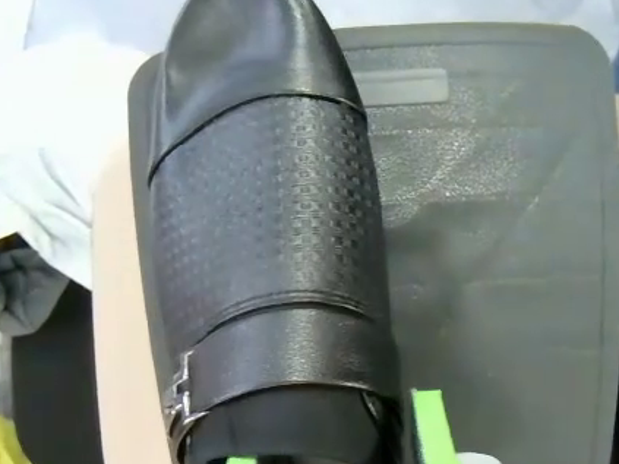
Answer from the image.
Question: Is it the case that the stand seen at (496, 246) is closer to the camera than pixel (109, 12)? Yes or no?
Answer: yes

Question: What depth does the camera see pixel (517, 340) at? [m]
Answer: 0.207 metres, roughly.

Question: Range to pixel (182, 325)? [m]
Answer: Somewhere near 0.153 metres.

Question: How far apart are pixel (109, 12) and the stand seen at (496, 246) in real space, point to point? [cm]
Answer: Roughly 160.8 centimetres.

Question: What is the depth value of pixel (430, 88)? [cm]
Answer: It's about 20.9 centimetres away.

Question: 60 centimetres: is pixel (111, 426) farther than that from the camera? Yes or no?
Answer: no

